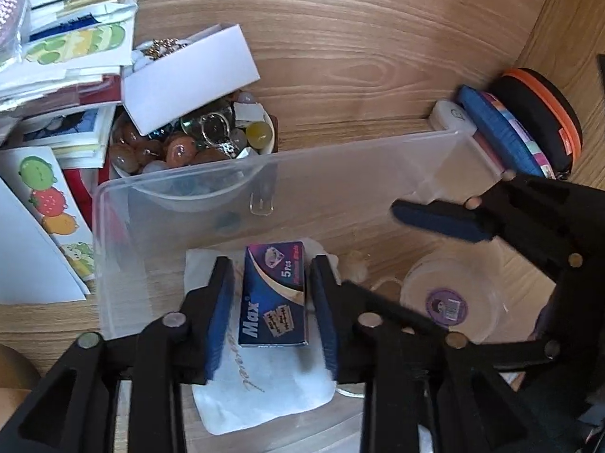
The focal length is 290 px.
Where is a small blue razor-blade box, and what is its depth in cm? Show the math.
Location: (276, 298)
Edges: (242, 294), (305, 294)
Apparent size = 305 − 242 = 63 px
True size ≈ 2.6 cm
Distance from the camera = focal length × true size ÷ apparent size = 290 × 2.6 ÷ 63 = 12.0 cm
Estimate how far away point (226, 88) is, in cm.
14.5
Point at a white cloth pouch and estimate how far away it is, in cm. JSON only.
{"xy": [269, 388], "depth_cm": 10.5}
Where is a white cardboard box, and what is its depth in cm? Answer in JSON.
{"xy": [188, 79], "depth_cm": 13.5}
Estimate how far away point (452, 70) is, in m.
0.290
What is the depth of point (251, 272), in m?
0.122
